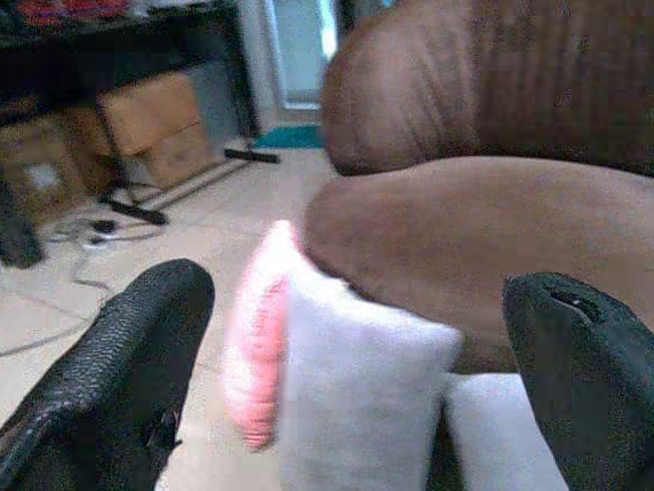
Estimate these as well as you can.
Of pixel column 543, row 264 and pixel column 468, row 100, the more remote from the camera is pixel column 468, row 100.
Measured from the camera, pixel column 496, row 242 is 63.5 cm away.
Looking at pixel column 245, row 323 and pixel column 360, row 442, what sits nearer the lens is pixel column 360, row 442.
Pixel column 395, row 95 has a depth from the camera of 92.4 cm.
